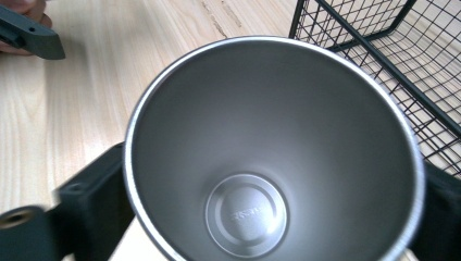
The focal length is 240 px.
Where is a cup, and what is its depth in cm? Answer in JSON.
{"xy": [272, 151], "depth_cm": 11.7}
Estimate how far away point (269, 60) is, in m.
0.09
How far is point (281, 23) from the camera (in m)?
0.28
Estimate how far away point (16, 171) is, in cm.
17.9
